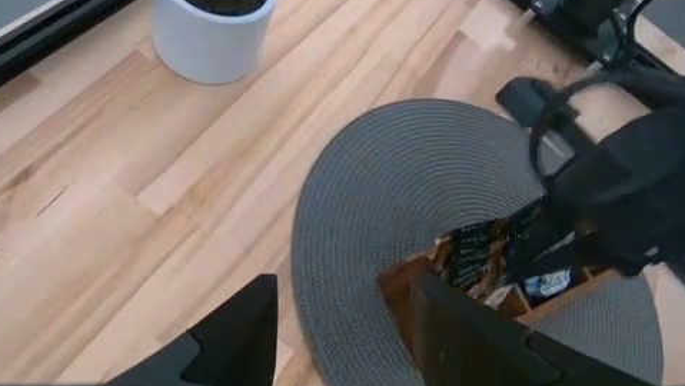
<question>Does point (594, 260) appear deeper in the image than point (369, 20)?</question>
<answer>No.</answer>
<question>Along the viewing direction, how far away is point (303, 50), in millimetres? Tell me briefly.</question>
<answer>The camera is separated from point (303, 50) by 459mm.</answer>
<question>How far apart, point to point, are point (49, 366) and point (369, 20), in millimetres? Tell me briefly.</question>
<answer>The real-world distance between point (49, 366) and point (369, 20) is approximately 438mm.</answer>
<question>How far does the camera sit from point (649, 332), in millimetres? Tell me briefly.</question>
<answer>The camera sees point (649, 332) at a depth of 463mm.</answer>
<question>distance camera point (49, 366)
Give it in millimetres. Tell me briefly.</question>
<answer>In this image, the depth of point (49, 366) is roughly 262mm.</answer>
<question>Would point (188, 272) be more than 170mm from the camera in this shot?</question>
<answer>Yes.</answer>
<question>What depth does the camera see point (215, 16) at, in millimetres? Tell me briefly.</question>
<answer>Point (215, 16) sits 338mm from the camera.</answer>
